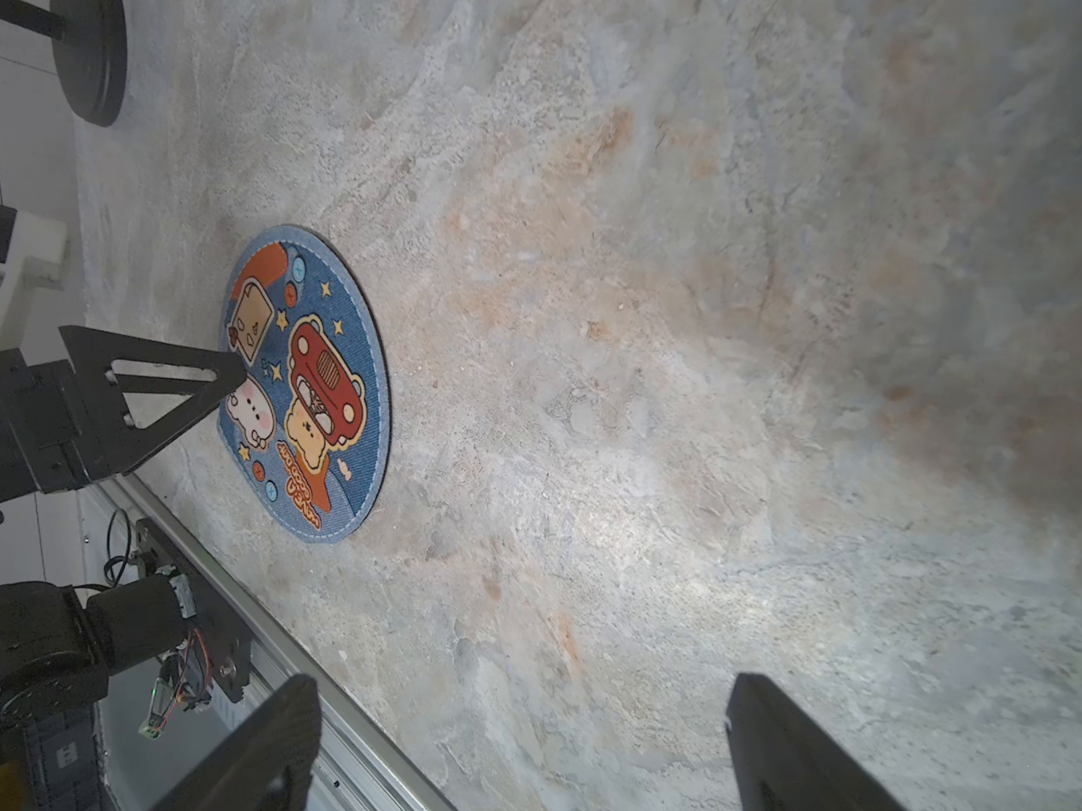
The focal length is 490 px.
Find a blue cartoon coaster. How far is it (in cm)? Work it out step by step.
Location: (304, 419)
Edges: (302, 538), (307, 231)
Apparent size = √((307 − 302)² + (538 − 231)²) = 307 px
Real size ≈ 18.4 cm
Depth = focal length × real size ÷ apparent size = 490 × 18.4 ÷ 307 = 29.4 cm
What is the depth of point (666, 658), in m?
0.187
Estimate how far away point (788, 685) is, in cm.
16.3
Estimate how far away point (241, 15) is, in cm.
28.9
